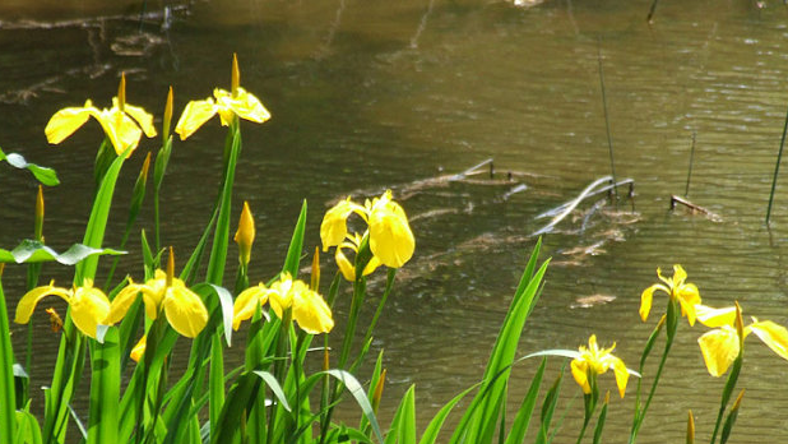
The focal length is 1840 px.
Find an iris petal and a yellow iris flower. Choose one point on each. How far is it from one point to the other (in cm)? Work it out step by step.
Iris petal: at (185, 310), depth ≈ 140.2 cm
Yellow iris flower: at (110, 120), depth ≈ 164.7 cm
Difference in the image plane ≈ 19.5 cm
Depth difference = 164.7 − 140.2 = 24.5 cm
Straight-line distance = √(difference in the image plane² + depth difference²) = √(19.5² + 24.5²) = 31.3 cm
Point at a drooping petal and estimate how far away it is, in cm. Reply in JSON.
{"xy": [390, 232], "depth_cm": 146.0}
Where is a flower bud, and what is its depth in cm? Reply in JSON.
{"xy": [245, 235], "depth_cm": 153.6}
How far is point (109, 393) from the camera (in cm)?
159.1
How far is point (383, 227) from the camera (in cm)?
145.7
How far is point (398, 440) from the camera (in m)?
1.657
